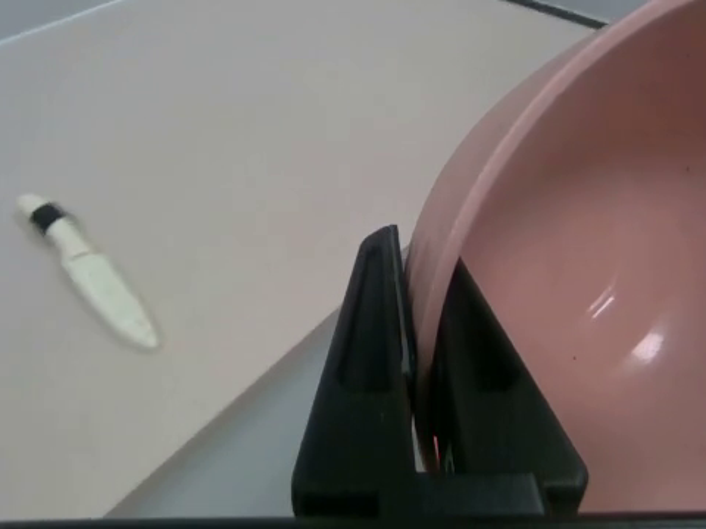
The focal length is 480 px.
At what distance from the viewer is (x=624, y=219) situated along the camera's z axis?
142mm

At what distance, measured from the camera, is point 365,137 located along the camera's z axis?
0.460 m

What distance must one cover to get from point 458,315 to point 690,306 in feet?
0.338

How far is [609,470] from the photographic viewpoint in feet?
0.449

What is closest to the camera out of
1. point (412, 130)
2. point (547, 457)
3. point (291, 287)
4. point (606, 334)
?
point (547, 457)

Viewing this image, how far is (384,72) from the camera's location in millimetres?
550

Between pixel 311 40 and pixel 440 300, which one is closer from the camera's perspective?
pixel 440 300

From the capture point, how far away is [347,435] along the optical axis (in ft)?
0.224

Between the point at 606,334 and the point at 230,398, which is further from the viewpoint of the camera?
the point at 230,398

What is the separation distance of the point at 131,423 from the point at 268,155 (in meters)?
0.260

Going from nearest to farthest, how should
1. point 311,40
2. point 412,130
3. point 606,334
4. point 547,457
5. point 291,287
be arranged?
point 547,457 → point 606,334 → point 291,287 → point 412,130 → point 311,40

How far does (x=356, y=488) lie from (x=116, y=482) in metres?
0.241

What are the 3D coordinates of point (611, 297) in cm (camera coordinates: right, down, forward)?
(8.1, 1.0, 14.7)

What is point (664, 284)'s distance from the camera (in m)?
0.146

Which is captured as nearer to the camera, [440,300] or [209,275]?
[440,300]

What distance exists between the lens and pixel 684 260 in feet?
0.475

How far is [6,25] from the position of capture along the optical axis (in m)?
0.581

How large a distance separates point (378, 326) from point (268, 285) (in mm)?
257

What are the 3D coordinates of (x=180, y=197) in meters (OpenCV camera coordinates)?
(-0.143, -0.056, 0.405)

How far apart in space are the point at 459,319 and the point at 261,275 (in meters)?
0.269

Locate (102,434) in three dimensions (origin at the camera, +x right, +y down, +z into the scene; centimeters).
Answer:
(-13.9, 9.4, 26.9)

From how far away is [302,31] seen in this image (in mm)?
629

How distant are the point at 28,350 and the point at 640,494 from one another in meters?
0.337
